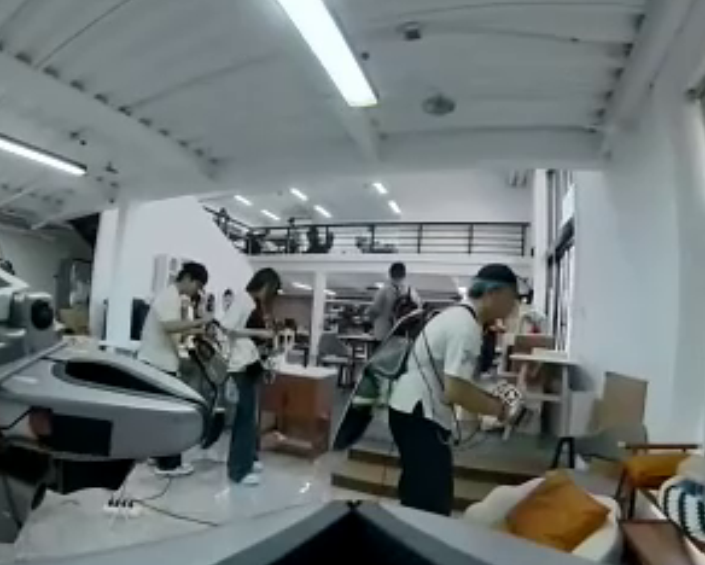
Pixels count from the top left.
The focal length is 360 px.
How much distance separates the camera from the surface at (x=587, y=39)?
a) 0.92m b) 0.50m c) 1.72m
c) 1.72m
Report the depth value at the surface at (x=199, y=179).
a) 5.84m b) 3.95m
b) 3.95m
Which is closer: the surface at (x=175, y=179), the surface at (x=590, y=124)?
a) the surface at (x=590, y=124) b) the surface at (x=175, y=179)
a) the surface at (x=590, y=124)
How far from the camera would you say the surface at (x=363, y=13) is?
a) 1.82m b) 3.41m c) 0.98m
a) 1.82m
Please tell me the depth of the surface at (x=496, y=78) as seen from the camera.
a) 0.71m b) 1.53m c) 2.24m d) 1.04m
c) 2.24m
